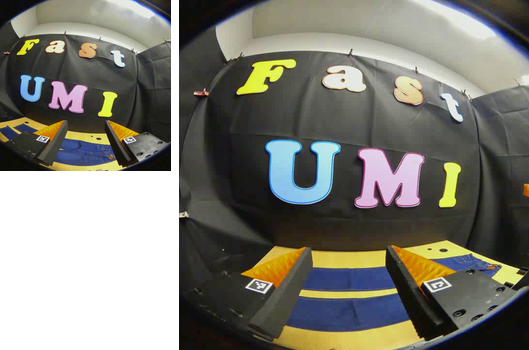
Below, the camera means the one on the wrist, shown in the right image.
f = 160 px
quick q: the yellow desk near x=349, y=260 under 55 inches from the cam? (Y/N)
Y.
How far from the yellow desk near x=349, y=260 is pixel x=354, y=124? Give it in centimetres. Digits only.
74.1
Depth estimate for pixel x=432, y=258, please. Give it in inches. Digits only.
24.6
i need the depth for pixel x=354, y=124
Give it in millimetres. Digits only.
704
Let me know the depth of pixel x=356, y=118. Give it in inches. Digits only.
27.8
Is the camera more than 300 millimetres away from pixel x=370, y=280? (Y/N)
Y.
